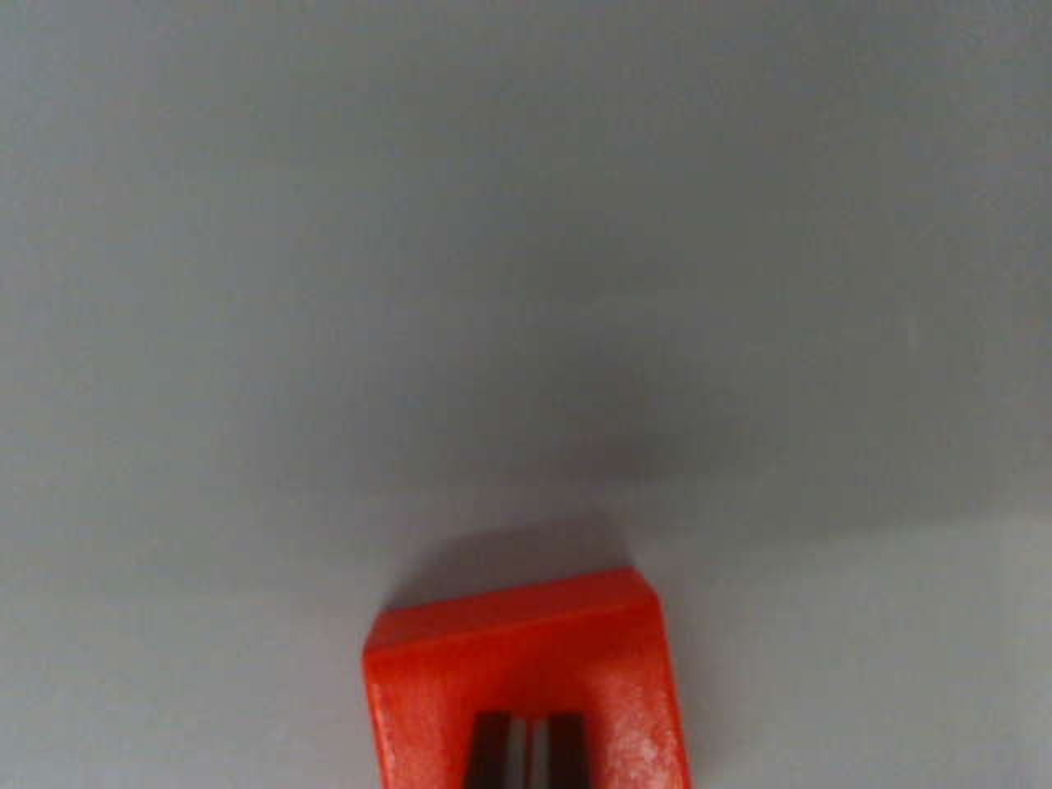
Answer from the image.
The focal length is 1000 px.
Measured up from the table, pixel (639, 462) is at 0.000 meters.
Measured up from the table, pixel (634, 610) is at 0.019 meters.
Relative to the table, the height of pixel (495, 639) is 0.020 meters.
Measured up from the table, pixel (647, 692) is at 0.020 meters.
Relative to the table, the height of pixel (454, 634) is 0.018 meters.
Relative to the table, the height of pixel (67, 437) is 0.000 meters.
